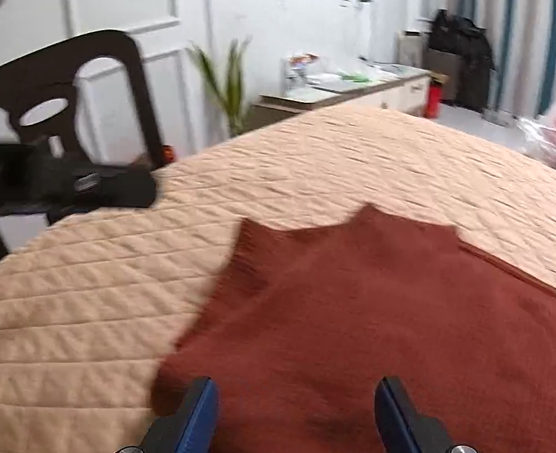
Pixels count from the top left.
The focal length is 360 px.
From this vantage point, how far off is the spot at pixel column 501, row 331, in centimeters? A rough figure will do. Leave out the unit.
16
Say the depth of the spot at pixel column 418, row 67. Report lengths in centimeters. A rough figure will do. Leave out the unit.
315
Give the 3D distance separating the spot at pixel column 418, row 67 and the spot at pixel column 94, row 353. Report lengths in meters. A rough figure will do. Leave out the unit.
3.71
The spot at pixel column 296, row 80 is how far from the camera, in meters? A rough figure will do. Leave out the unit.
1.71
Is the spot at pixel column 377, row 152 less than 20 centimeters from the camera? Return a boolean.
False
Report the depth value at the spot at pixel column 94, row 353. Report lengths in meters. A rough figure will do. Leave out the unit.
0.18
